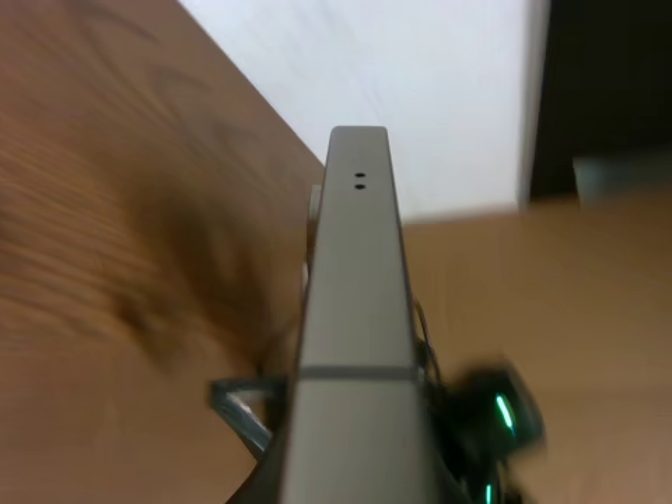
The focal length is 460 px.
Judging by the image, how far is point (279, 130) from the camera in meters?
0.709

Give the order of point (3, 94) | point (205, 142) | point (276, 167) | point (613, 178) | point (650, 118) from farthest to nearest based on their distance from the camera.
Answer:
point (613, 178) > point (650, 118) > point (276, 167) > point (205, 142) > point (3, 94)

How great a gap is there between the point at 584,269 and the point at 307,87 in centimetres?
71.3

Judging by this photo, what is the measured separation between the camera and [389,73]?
0.610m

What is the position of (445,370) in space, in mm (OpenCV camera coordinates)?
(252, 270, 1025)

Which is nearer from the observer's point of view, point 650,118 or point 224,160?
point 224,160

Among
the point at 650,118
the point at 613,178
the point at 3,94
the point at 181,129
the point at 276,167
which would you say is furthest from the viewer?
the point at 613,178

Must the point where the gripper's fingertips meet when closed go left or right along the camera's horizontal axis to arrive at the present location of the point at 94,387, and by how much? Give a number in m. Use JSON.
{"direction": "left", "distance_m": 0.186}

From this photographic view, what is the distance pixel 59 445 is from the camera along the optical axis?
32.1 centimetres

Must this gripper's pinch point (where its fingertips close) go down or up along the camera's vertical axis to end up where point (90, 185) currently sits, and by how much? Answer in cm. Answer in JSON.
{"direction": "up", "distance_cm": 8.6}

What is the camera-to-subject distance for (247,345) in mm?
565

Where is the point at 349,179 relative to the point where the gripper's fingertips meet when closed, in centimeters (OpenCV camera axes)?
(-0.1, -5.3, 2.5)

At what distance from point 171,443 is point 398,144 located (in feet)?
1.920

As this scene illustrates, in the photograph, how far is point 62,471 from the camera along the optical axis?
32.1 cm

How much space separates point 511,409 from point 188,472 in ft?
1.015

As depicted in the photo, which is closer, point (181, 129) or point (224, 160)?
point (181, 129)

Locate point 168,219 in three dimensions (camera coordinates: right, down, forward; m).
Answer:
(-0.160, -0.032, 0.447)

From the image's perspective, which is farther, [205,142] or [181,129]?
[205,142]

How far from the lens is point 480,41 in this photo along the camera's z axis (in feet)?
1.788

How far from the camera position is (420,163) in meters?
0.866

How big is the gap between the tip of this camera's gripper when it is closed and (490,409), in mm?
269

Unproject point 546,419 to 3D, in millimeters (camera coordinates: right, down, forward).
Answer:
(441, 350, 920)

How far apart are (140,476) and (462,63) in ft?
1.901

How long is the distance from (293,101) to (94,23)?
0.328 m

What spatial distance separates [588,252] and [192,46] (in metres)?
0.872

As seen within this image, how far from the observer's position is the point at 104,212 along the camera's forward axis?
375 millimetres

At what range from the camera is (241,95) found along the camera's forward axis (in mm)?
603
